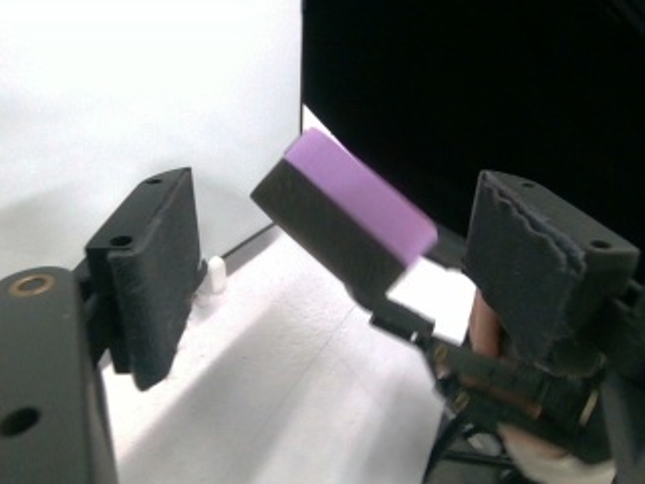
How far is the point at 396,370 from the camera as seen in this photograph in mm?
345

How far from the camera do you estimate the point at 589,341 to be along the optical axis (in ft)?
0.278

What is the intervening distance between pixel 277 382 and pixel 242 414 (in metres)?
0.033

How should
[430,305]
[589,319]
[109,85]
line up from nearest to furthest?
[589,319]
[109,85]
[430,305]

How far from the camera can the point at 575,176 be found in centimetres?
81.5

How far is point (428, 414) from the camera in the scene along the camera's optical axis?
0.339 meters

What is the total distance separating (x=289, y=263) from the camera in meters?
0.338

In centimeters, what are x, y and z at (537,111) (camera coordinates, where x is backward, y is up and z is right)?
(-79.7, 23.4, 38.5)

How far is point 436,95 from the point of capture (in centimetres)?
86.3

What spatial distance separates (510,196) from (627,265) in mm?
27

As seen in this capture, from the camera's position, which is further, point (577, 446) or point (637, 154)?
point (637, 154)

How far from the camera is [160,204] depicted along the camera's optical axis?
3.59 inches

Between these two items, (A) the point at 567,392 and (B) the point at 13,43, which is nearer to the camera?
(B) the point at 13,43

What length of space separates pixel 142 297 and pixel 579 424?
18.4 cm

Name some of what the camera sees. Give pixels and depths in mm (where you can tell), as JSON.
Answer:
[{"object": "whiteboard", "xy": [33, 122], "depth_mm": 140}, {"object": "eraser", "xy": [345, 216]}]

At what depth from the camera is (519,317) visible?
9.6 centimetres

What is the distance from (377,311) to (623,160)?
2.582ft

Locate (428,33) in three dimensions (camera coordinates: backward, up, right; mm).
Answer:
(-812, 386, 195)
